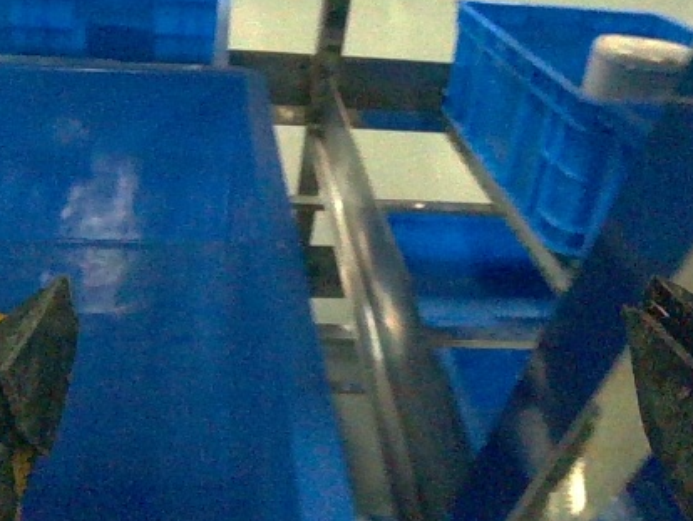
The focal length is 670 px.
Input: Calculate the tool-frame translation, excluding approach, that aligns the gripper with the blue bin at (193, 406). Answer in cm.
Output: left by 7.4 cm, then down by 31.3 cm
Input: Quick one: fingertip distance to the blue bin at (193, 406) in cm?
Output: 40.1 cm
